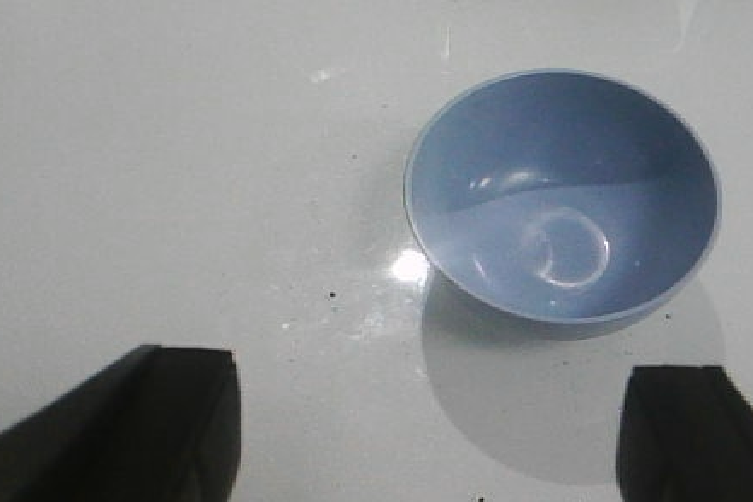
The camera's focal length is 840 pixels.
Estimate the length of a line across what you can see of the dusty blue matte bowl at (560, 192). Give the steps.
Actual span ≈ 13.4 cm
Edge pixels: (414, 148), (709, 246)
Span in the image = √((709 − 414)² + (246 − 148)²) = 311 px
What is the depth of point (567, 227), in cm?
40.7
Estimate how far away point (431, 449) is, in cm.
35.3
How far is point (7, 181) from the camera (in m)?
0.441
